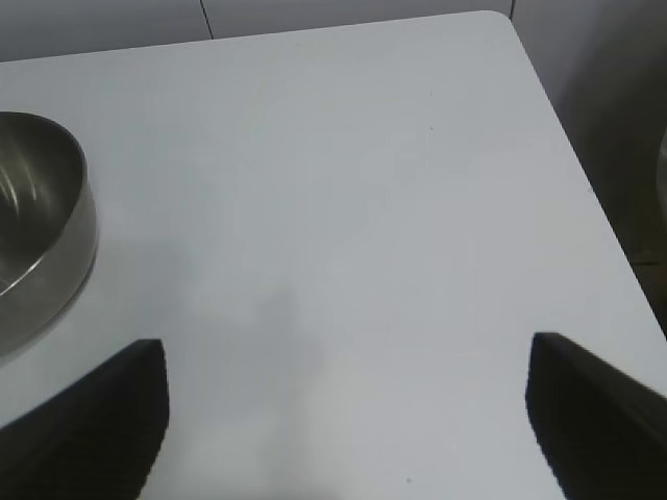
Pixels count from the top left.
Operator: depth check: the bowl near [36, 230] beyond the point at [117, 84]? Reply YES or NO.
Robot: NO
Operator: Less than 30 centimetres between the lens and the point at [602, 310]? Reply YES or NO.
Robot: NO
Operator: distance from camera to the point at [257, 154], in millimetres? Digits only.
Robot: 516
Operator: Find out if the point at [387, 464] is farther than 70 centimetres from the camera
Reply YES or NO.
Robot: NO
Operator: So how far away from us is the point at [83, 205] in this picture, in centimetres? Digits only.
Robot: 37.5
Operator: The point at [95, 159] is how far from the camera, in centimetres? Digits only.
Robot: 52.7
